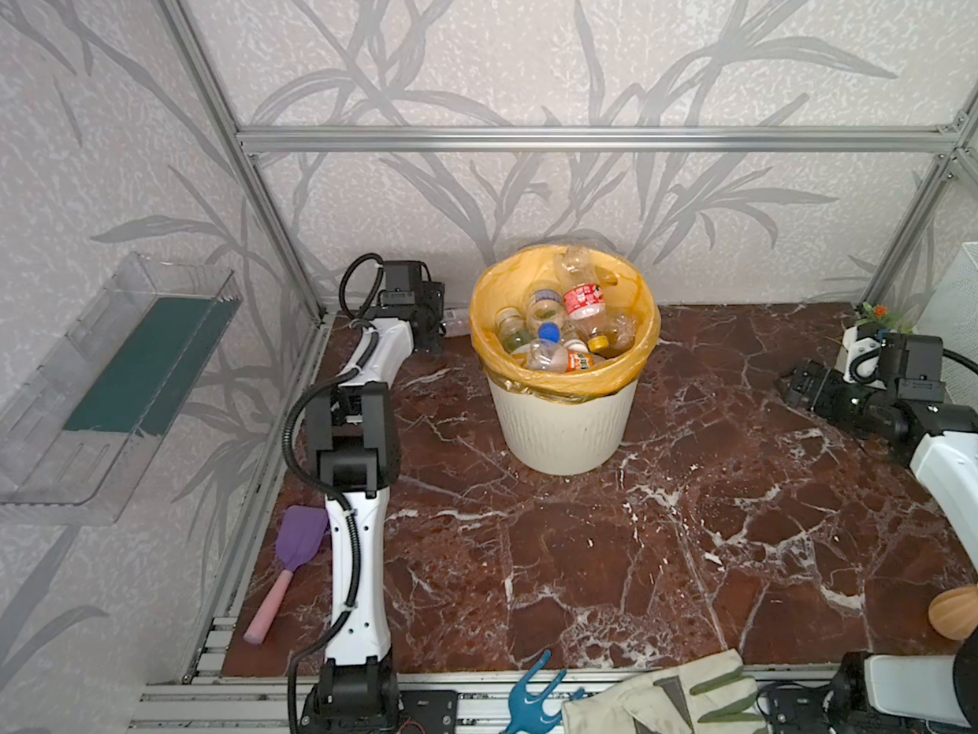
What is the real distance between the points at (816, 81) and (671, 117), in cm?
22.8
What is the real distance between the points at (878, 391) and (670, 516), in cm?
38.0
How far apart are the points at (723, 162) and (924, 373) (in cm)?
53.8
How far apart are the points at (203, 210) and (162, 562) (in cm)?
52.8
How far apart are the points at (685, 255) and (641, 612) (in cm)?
68.2
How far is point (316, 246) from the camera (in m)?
1.145
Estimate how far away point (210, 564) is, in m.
0.917
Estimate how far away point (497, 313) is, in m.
0.921
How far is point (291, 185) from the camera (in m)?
1.040
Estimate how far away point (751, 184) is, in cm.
105.6
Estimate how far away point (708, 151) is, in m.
1.014
